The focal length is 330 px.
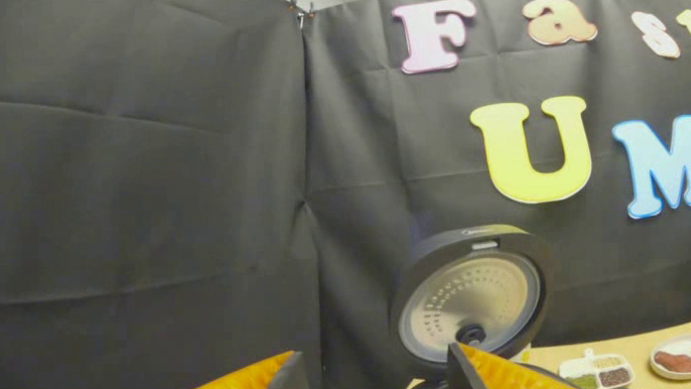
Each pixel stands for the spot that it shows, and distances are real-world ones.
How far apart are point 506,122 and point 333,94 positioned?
583 mm

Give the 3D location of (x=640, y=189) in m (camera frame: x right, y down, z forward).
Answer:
(0.839, -0.011, 0.636)

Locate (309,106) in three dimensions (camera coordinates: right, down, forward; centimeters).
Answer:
(-13.1, -35.1, 109.3)

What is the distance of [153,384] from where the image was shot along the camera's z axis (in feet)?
1.591

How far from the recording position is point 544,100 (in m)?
0.785

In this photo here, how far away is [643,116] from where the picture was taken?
636mm

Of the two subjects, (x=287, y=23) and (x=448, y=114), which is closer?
(x=448, y=114)

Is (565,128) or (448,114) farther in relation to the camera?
(448,114)

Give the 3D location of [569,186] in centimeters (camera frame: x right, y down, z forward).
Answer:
(60.9, -2.2, 72.6)

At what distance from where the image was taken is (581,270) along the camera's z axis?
699mm

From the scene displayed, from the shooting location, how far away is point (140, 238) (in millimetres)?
580

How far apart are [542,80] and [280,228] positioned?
94.3 cm

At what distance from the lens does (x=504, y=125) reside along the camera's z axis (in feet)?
2.692

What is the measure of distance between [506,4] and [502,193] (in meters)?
0.809

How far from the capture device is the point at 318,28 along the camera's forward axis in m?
1.150

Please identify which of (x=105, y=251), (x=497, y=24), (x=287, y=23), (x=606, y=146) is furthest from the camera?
(x=287, y=23)

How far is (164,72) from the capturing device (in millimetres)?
681

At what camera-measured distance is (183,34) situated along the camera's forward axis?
733 mm

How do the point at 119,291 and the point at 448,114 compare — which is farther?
the point at 448,114

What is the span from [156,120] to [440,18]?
1.018 meters

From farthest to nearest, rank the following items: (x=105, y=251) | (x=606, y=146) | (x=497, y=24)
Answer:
(x=497, y=24) → (x=606, y=146) → (x=105, y=251)

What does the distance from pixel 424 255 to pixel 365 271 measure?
61.2 cm

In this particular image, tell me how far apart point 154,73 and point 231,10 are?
1.455 ft
